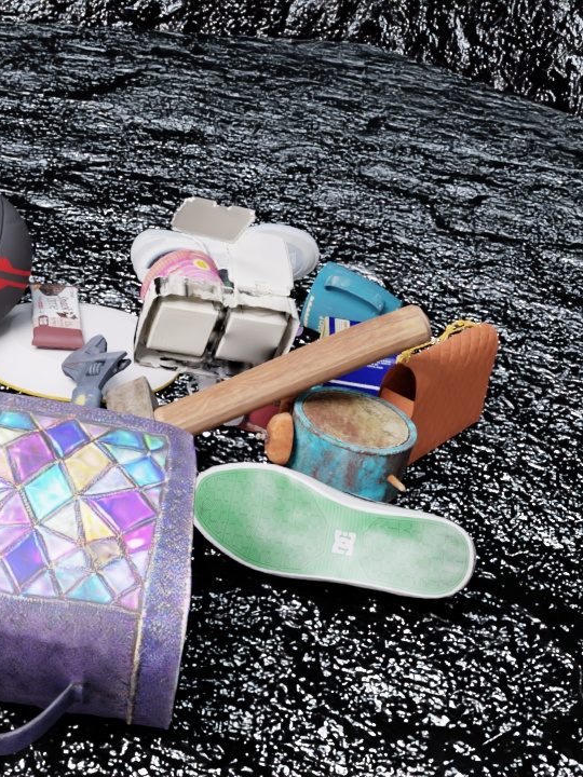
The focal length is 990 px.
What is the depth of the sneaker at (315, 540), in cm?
79.7
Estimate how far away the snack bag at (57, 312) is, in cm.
106.8
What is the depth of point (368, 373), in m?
1.078
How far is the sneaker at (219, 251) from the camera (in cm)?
125.3
